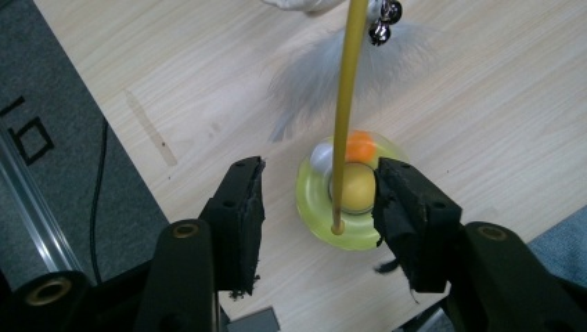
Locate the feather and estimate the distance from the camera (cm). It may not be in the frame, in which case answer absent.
column 305, row 83, 27 cm
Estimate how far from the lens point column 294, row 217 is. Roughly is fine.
27 cm
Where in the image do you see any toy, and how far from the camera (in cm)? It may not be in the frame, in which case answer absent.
column 310, row 202, 22 cm
